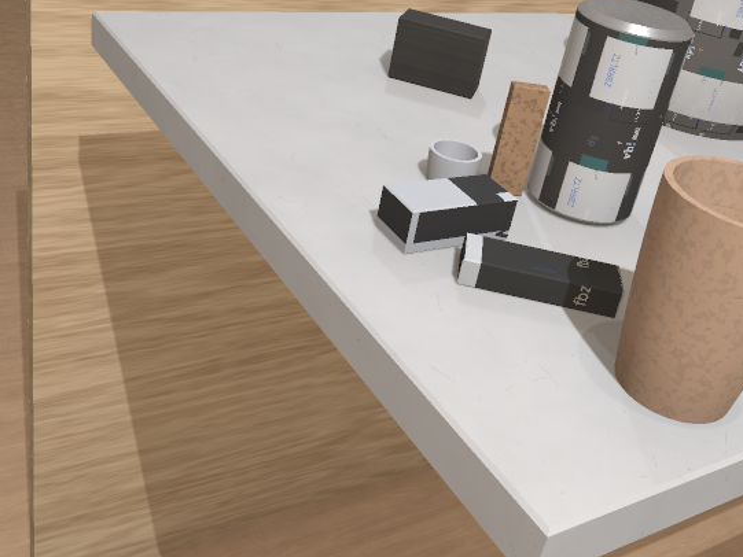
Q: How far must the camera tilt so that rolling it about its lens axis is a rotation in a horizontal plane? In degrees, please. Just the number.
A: 58
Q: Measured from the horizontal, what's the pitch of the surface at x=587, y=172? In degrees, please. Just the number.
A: 90
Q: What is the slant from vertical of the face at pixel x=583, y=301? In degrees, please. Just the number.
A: 0
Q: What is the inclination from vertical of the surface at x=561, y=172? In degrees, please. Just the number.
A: 0
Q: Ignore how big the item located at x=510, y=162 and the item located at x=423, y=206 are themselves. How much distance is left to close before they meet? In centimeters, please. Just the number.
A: 3.0
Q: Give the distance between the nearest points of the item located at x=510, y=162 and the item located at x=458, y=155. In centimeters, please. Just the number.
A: 0.6
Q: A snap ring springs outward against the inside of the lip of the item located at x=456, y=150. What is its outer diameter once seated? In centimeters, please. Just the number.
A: 2.7
